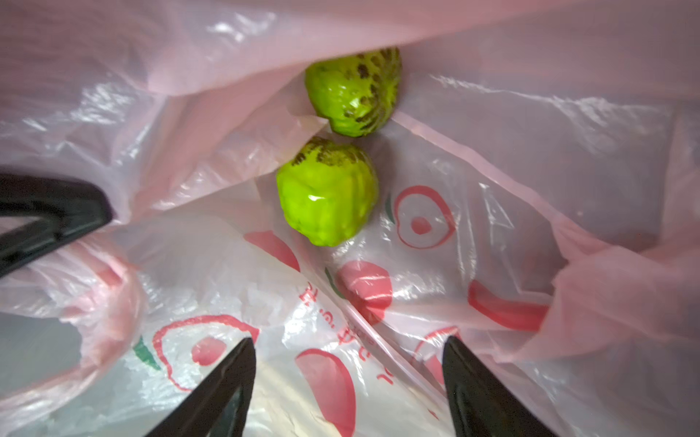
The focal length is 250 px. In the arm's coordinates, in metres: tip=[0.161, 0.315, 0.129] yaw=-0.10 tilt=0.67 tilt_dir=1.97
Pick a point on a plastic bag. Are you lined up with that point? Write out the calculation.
Plastic bag: at (531, 151)
Where the gripper would land if lowered straight down: (392, 293)
Gap right in the picture ≈ 0.103 m
Gap up in the picture ≈ 0.101 m
Picture right, in the arm's axes = (cos(yaw), sin(yaw)) = (cos(-0.10), sin(-0.10)) = (0.995, -0.100)
Picture up, in the arm's axes = (-sin(yaw), cos(yaw)) = (0.100, 0.995)
Move = gap right × picture right + gap up × picture up = 0.103 × (0.995, -0.100) + 0.101 × (0.100, 0.995) = (0.113, 0.090) m
Goal = tip + move = (0.161, 0.315) + (0.113, 0.090) = (0.274, 0.405) m
Distance to move = √(0.113² + 0.090²) = 0.144 m
Lined up (within 0.02 m)? 0.144 ≥ 0.02, so no
